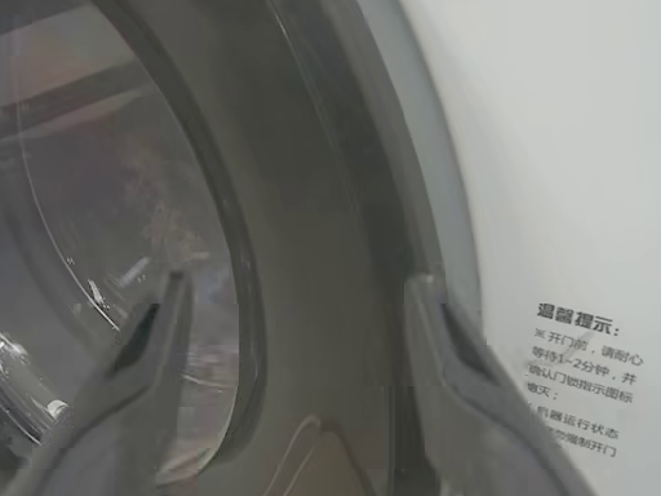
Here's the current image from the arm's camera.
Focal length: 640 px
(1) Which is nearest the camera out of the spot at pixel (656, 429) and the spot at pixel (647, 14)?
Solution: spot at pixel (647, 14)
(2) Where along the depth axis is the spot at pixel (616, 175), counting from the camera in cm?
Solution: 16.2
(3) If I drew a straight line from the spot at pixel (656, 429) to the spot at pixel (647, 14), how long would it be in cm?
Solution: 10.7
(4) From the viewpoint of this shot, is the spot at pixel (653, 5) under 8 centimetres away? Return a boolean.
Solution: False
